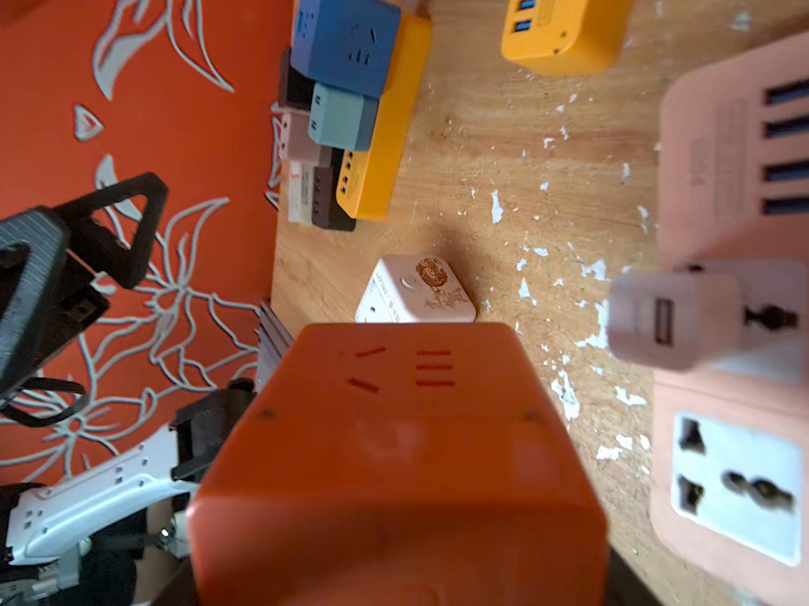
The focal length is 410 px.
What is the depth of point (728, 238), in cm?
13.6
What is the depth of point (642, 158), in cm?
18.7
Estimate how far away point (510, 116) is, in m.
0.25
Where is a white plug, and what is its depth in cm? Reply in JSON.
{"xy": [677, 315], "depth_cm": 11.6}
